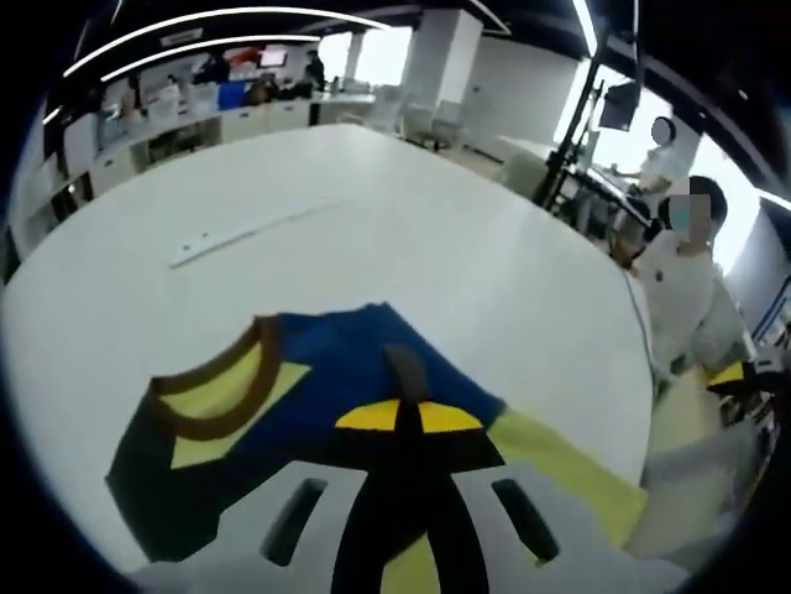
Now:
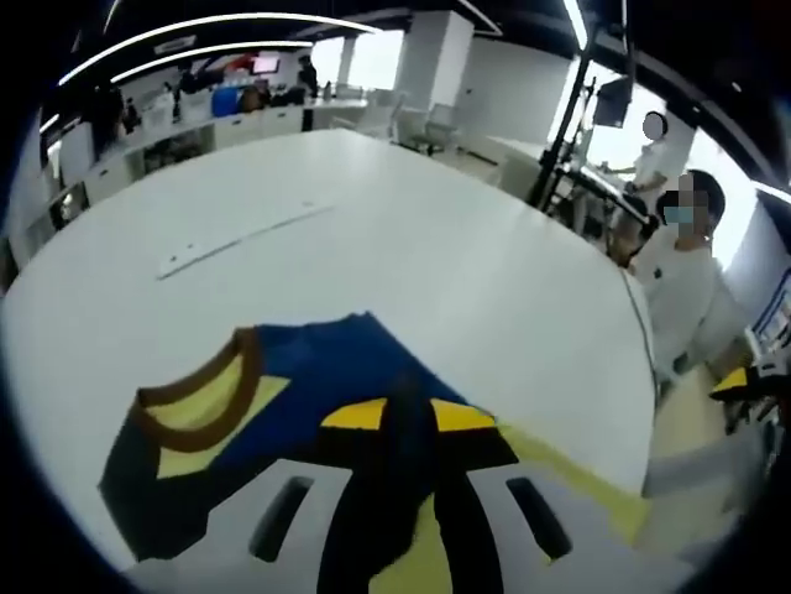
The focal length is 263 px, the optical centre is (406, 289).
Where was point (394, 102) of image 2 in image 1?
[402, 98]
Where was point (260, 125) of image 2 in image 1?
[267, 118]
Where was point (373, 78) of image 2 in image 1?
[381, 74]
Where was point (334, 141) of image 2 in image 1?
[341, 136]
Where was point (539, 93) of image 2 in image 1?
[546, 93]
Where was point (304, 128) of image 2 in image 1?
[311, 122]
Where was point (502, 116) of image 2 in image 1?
[508, 115]
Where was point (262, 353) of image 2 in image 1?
[282, 341]
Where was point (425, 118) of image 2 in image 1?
[432, 115]
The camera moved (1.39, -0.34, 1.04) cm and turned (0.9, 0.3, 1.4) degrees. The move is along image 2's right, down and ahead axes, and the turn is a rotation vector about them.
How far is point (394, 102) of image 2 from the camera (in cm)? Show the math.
Same point in image 1: (402, 98)
Lens distortion: too large to triangulate
Estimated depth ≈ 189.3 cm
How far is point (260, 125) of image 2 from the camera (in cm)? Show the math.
Same point in image 1: (267, 118)
Lens distortion: too large to triangulate
Estimated depth ≈ 155.8 cm
